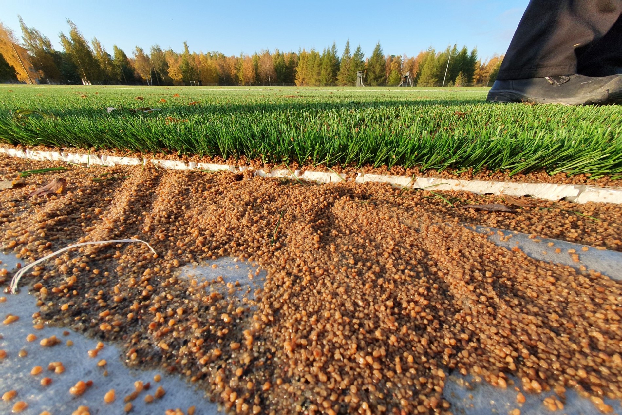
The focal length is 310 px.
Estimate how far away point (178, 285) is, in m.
0.284
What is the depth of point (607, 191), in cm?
31.2
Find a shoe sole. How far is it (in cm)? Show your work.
Pixel: (568, 101)
Endpoints: (487, 97), (621, 99)
Size in the image = sqrt((621 - 487)^2 + (99 - 97)^2) = 134 px
True size ≈ 20.0 cm
Distance from the camera = focal length * true size / size in the image = 310 * 20.0 / 134 = 46.3 cm
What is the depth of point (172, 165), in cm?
34.2
